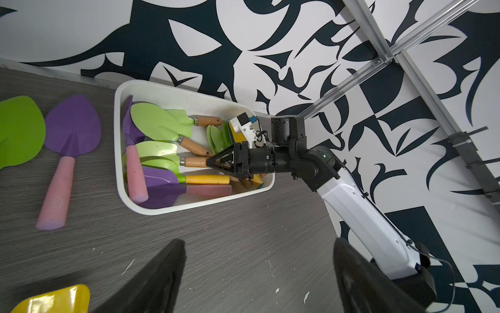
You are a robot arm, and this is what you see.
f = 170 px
- From the camera's point of view, which way should the gripper move to reach the purple shovel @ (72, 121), left or right?
- Left
- For the purple shovel to come late in a sideways sweep across the picture, which side should the sweep start on, right or left?
- Right
